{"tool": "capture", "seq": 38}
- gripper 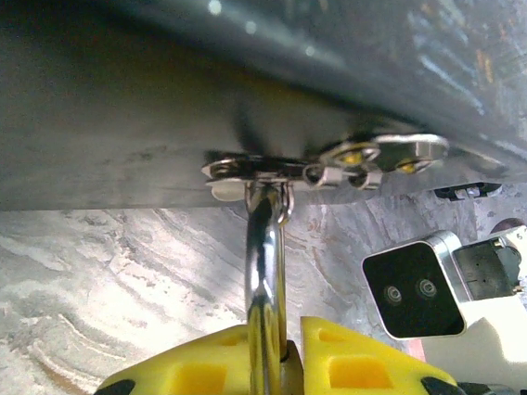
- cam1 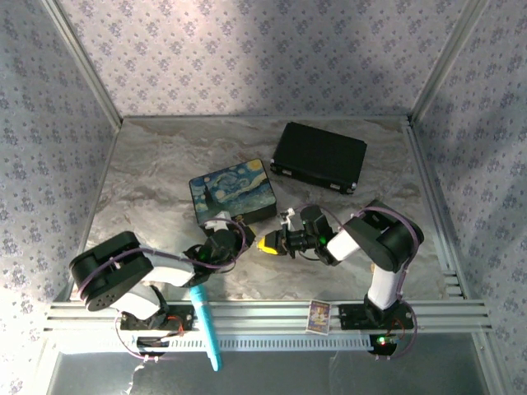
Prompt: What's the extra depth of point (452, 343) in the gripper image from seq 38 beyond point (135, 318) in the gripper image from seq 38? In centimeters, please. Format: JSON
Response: {"result_cm": 4.6}

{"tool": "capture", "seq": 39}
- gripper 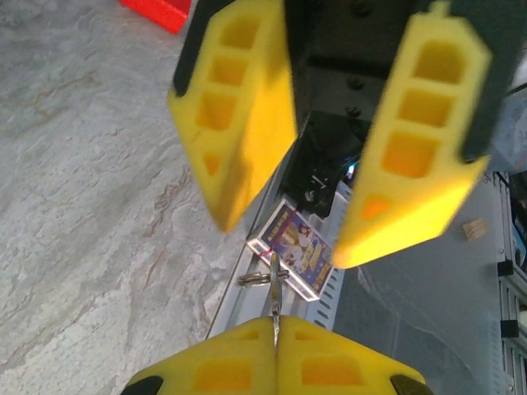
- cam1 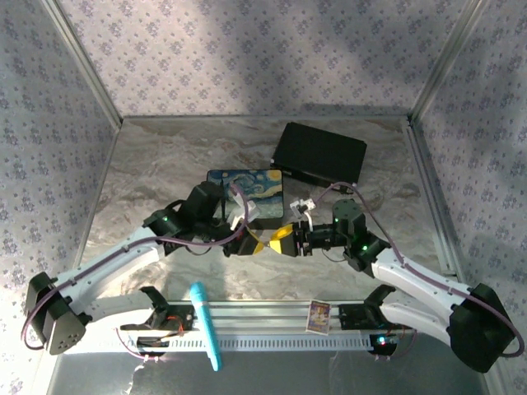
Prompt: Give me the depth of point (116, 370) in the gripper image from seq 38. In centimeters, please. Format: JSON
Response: {"result_cm": 10.5}

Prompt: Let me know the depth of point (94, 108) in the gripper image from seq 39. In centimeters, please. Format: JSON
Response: {"result_cm": 29.8}

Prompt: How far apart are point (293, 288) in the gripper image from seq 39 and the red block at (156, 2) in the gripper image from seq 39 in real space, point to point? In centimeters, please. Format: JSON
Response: {"result_cm": 30.2}

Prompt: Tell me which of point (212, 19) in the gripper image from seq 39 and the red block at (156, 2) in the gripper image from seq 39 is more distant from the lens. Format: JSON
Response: {"result": "red block at (156, 2) in the gripper image from seq 39"}

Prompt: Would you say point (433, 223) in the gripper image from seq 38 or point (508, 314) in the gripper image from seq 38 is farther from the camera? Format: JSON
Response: {"result": "point (433, 223) in the gripper image from seq 38"}

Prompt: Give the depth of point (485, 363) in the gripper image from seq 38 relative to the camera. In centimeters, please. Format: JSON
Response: {"result_cm": 15.0}

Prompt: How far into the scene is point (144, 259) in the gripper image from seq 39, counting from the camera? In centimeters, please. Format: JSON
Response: {"result_cm": 28.4}

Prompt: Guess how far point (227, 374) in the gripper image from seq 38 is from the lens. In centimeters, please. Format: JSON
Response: {"result_cm": 6.4}

